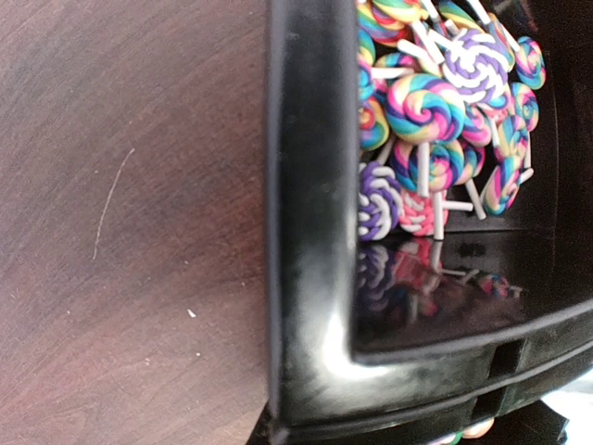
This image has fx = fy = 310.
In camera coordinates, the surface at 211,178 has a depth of 12 cm.
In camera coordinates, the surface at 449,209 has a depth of 11 cm.
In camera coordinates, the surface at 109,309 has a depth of 13 cm.
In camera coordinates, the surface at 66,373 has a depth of 13 cm.
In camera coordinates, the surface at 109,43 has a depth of 11 cm.
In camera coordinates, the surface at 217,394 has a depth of 14 cm.
